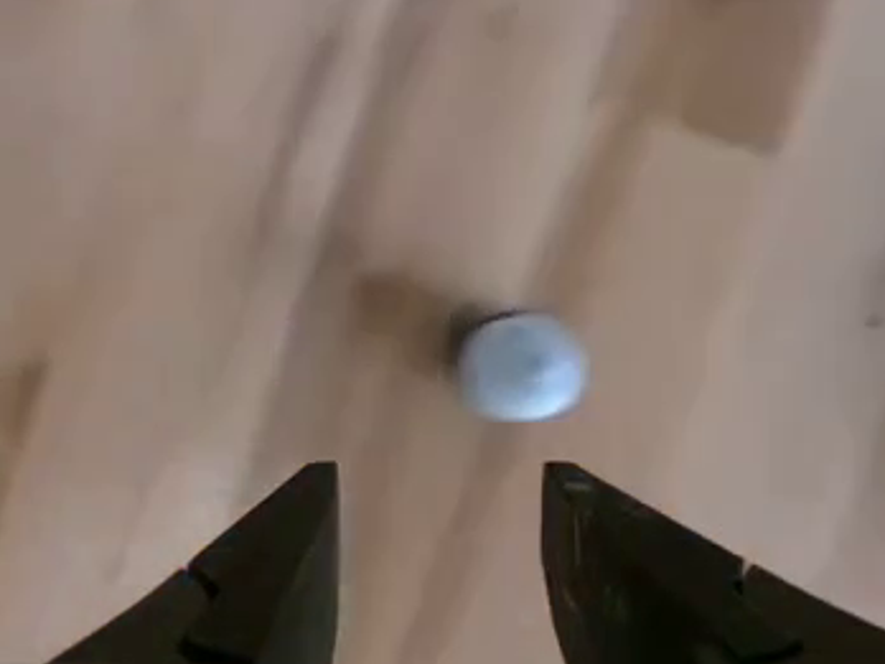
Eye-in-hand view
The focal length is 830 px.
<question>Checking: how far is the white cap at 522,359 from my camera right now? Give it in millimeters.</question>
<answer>Approx. 141mm.</answer>
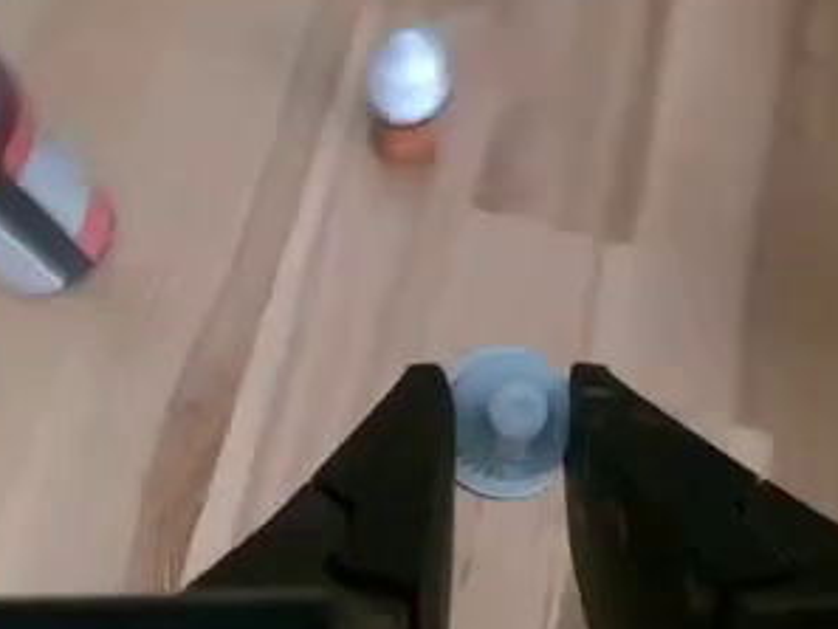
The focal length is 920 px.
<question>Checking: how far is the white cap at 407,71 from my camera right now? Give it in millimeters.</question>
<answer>Approx. 210mm.</answer>
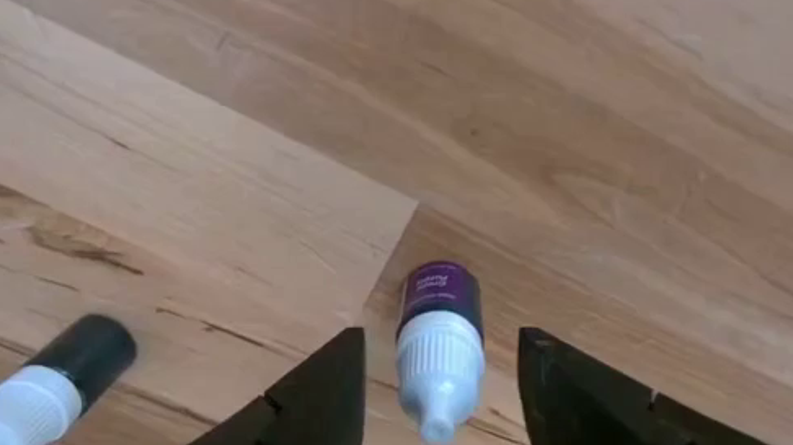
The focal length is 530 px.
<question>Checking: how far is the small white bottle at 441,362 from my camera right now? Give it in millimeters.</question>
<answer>Approx. 97mm.</answer>
